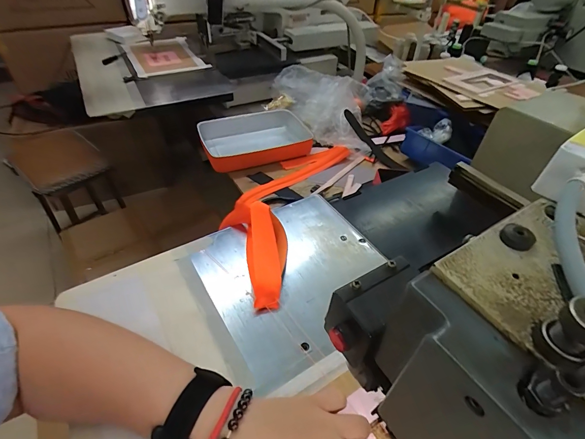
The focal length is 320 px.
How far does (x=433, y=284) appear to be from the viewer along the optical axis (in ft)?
0.53

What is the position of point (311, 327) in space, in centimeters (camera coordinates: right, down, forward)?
(2.4, 13.0, 38.7)

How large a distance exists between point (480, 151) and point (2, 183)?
1735mm

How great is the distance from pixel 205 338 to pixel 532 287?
0.33m

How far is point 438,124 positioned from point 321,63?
0.62m

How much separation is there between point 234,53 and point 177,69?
0.22 metres

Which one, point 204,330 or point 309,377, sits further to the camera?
point 204,330

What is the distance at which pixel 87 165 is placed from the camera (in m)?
1.21

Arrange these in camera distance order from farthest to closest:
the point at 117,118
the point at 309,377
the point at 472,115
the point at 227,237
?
1. the point at 117,118
2. the point at 472,115
3. the point at 227,237
4. the point at 309,377

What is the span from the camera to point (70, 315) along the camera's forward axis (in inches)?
12.26

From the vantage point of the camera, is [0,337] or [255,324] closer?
[0,337]

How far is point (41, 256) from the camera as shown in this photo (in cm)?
150.9

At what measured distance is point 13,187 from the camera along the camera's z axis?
136.6 centimetres

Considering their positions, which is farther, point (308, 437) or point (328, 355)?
point (328, 355)

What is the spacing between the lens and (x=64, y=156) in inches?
47.69

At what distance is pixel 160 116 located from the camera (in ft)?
4.30

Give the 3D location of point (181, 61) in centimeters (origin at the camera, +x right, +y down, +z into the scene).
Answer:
(-35.9, -51.2, 103.5)

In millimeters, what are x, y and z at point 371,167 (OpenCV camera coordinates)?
(194, -130, 791)

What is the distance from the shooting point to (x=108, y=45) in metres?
1.05

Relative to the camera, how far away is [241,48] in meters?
1.11

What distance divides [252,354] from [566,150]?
1.097 feet

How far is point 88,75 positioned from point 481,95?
3.405 feet

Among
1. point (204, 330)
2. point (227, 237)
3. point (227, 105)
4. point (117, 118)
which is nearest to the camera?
point (204, 330)
